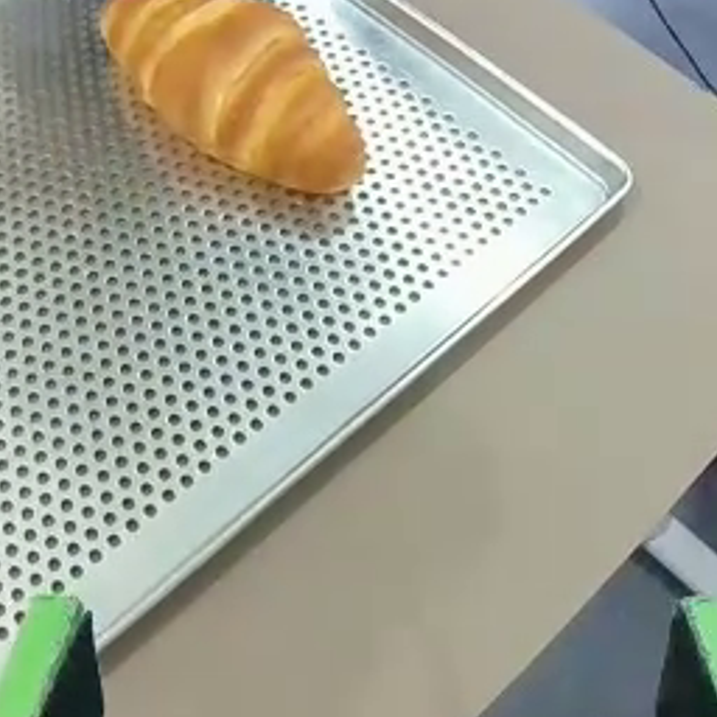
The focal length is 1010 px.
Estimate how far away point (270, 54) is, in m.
0.39
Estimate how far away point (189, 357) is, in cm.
36.7
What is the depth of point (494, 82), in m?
0.44
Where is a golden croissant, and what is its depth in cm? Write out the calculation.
Position in the image: (222, 65)
Edges: (204, 148), (274, 8)
Size in the image = sqrt((274 - 204)^2 + (148 - 8)^2) = 157 px
True size ≈ 6.5 cm
Distance = focal length * true size / size in the image = 1010 * 6.5 / 157 = 41.8 cm
